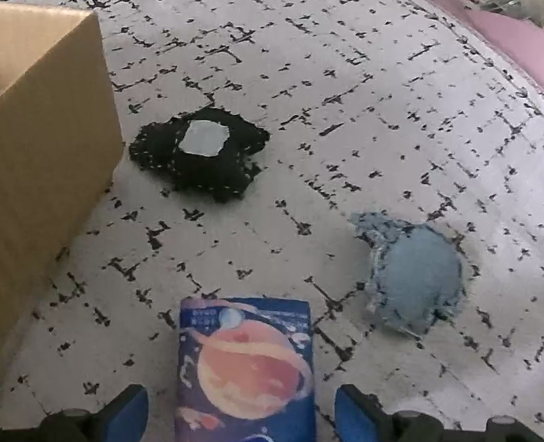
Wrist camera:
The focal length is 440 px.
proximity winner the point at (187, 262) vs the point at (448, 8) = The point at (187, 262).
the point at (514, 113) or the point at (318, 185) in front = The point at (318, 185).
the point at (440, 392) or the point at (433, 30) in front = The point at (440, 392).
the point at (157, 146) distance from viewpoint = 8.5 in.
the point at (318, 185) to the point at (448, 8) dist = 14.5 in.
